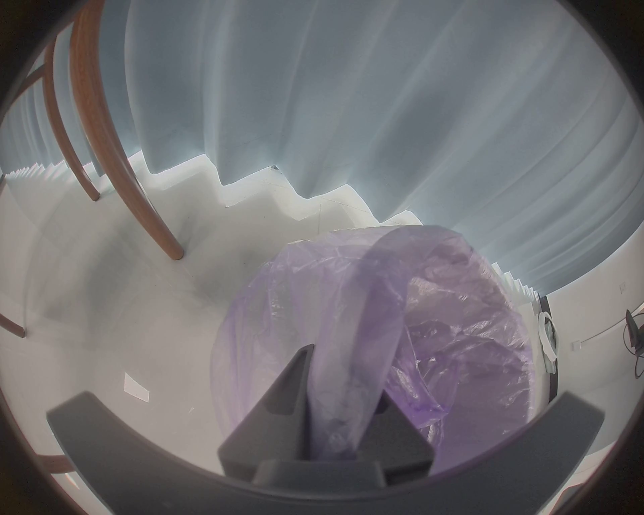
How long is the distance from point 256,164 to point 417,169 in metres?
0.35

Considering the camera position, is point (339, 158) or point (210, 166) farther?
point (210, 166)

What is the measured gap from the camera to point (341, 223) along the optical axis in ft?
1.46

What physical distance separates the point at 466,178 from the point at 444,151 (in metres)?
0.19

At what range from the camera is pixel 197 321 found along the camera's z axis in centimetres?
23.7

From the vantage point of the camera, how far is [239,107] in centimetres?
22.4

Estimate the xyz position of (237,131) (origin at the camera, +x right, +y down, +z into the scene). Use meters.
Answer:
(-0.157, -0.238, 0.263)

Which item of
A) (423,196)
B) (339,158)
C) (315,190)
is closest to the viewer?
(339,158)

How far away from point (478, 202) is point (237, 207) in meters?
0.61

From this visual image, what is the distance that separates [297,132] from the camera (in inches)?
11.81

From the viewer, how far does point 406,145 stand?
0.30 metres

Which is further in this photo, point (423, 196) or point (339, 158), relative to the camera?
point (423, 196)

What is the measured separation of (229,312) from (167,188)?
358 mm

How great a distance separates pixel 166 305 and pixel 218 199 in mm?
256

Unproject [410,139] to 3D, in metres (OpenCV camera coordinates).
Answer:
(0.179, -0.239, 0.286)

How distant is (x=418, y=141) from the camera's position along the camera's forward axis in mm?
275

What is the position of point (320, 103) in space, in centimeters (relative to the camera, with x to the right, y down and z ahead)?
(-0.2, -25.7, 23.0)

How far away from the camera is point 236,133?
10.45 inches

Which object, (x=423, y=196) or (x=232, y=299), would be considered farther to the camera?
(x=423, y=196)

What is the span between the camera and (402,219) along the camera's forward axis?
1.773 feet

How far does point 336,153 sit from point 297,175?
0.325 feet

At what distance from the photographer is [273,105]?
26.1 cm

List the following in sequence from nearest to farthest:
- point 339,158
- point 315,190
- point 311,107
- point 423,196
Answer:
1. point 311,107
2. point 339,158
3. point 315,190
4. point 423,196
